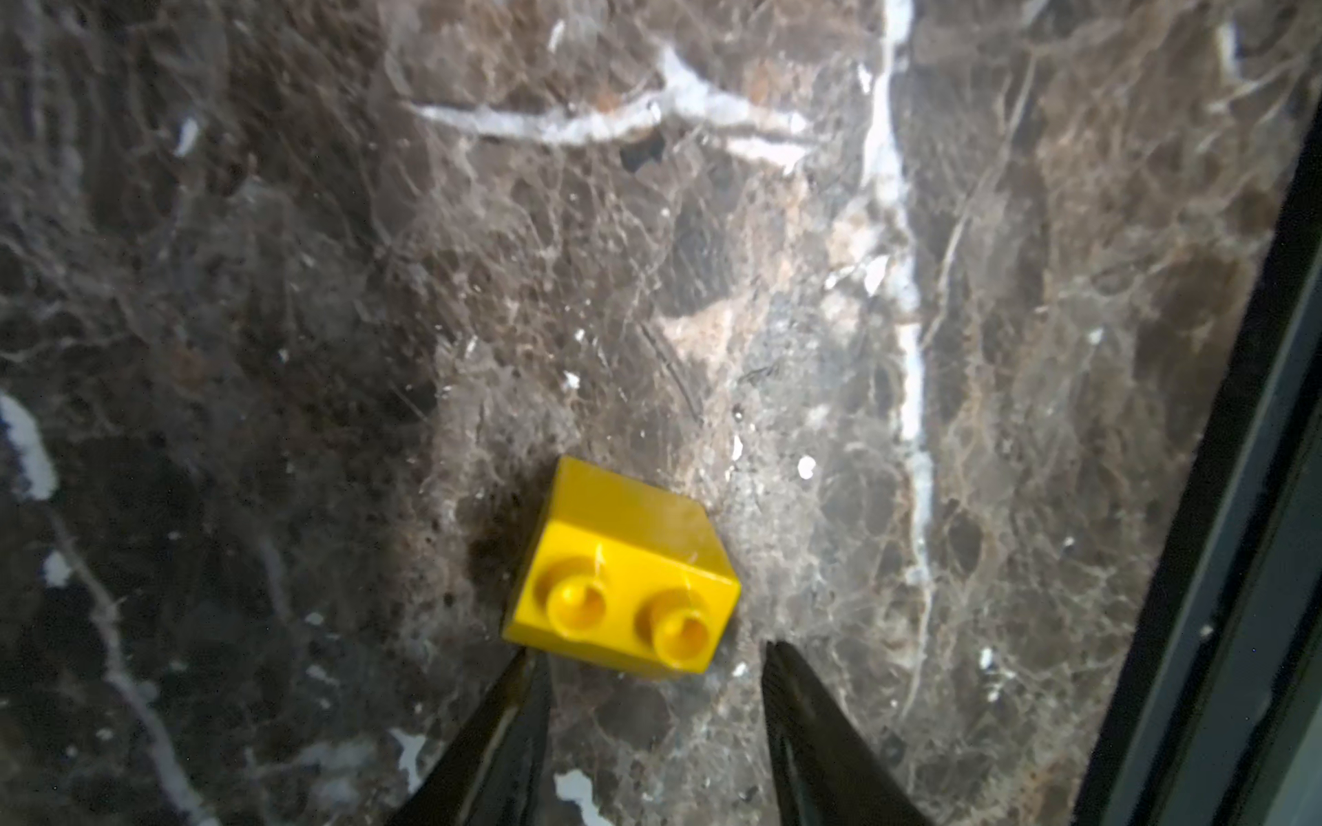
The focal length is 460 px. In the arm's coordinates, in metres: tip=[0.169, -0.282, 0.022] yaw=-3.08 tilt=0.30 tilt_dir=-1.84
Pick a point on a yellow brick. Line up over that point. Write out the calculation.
Yellow brick: at (626, 589)
Spot straight below the gripper: (645, 630)
Gap right in the picture ≈ -0.005 m
Gap up in the picture ≈ 0.027 m
Picture right, in the arm's axes = (cos(yaw), sin(yaw)) = (cos(-3.08), sin(-3.08)) = (-0.998, -0.062)
Picture up, in the arm's axes = (-sin(yaw), cos(yaw)) = (0.062, -0.998)
Move = gap right × picture right + gap up × picture up = -0.005 × (-0.998, -0.062) + 0.027 × (0.062, -0.998) = (0.007, -0.027) m
Target = tip + move = (0.169, -0.282) + (0.007, -0.027) = (0.176, -0.309) m
Distance to move = √(0.007² + (-0.027)²) = 0.028 m
Lined up to begin with (within 0.02 m)? 0.028 ≥ 0.02, so no
